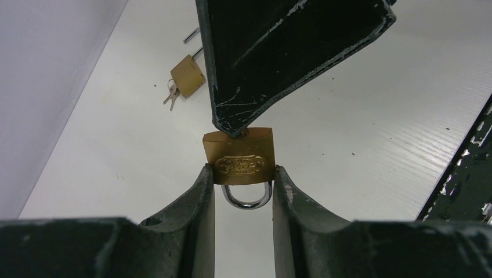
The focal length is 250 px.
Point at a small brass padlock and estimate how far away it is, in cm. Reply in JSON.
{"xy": [241, 156], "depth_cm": 13.3}
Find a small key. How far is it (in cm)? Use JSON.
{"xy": [173, 90], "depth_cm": 47.1}
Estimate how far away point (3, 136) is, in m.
0.548
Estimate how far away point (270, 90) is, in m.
0.104
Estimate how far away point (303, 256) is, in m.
0.065
